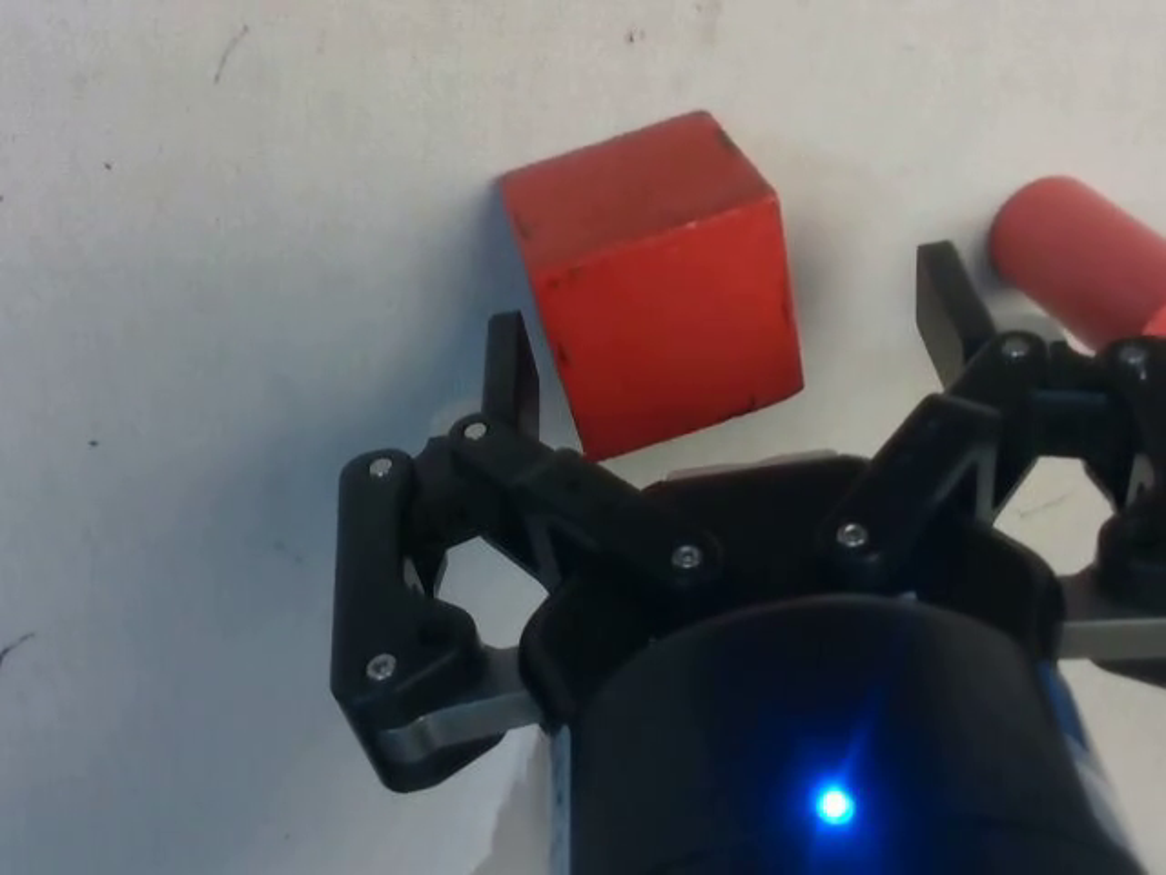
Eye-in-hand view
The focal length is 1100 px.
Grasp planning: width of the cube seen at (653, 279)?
4.9 cm

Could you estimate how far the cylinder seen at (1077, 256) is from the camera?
25.1 cm

